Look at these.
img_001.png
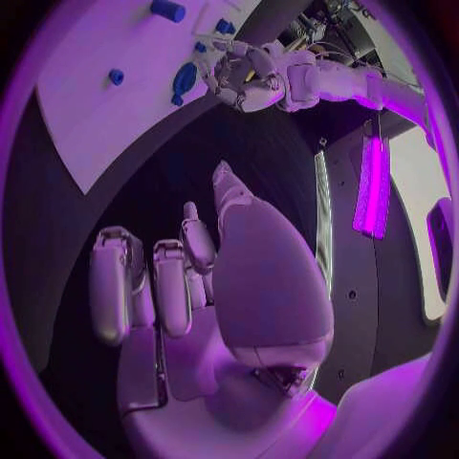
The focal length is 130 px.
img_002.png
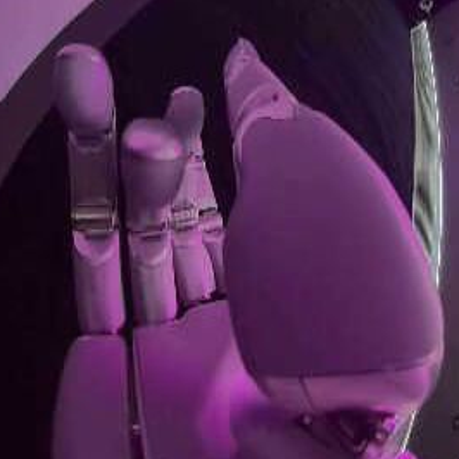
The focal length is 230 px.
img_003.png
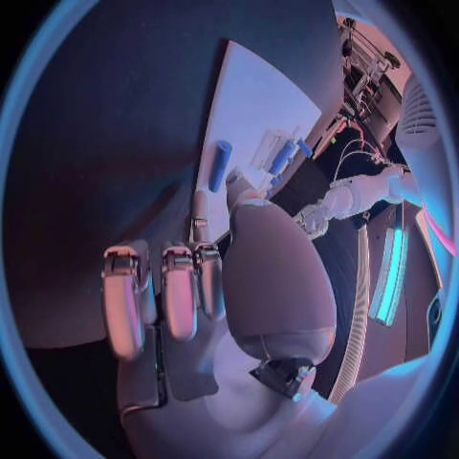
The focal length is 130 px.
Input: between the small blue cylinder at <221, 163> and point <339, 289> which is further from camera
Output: Point <339, 289>.
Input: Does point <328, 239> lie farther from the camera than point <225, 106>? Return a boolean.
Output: True
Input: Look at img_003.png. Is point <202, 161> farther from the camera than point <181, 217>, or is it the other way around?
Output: Point <181, 217>.
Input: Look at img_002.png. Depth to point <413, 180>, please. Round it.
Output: 1.6 meters.
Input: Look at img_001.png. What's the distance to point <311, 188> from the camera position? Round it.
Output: 1.9 meters.
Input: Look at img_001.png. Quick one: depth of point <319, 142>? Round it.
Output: 2.2 meters.
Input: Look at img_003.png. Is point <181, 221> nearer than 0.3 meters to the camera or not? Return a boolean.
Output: True
